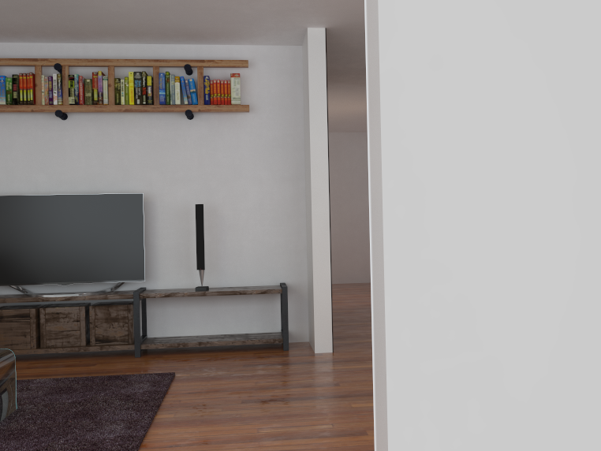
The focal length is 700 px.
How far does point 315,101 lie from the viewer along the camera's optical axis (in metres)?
5.39

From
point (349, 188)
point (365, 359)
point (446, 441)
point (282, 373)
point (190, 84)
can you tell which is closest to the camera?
point (446, 441)

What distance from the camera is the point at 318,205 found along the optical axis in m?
5.39

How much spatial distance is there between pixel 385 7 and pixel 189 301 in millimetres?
5109

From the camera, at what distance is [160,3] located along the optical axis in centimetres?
478

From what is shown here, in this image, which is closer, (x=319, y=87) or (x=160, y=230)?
(x=319, y=87)

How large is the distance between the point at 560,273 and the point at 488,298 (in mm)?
109

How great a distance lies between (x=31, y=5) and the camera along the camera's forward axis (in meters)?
4.81

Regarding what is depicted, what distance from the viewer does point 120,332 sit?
217 inches

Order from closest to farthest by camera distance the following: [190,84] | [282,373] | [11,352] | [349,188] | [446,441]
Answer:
[446,441] → [11,352] → [282,373] → [190,84] → [349,188]

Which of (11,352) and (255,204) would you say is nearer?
(11,352)

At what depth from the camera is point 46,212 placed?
558cm

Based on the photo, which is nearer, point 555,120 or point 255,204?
point 555,120

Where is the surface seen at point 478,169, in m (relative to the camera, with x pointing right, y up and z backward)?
(0.24, 0.08, -0.94)

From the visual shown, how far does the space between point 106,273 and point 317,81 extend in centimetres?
225

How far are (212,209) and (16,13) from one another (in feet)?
6.65

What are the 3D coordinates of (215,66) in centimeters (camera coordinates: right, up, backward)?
(-69, 129, -572)

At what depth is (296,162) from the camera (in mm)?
5917

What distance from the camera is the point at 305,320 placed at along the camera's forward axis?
5923 mm

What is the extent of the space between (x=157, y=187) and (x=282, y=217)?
1.06 metres

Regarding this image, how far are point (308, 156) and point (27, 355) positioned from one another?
8.97ft

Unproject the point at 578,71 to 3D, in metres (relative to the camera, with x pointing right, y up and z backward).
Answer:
(0.39, 0.21, -0.95)

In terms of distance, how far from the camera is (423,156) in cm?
94
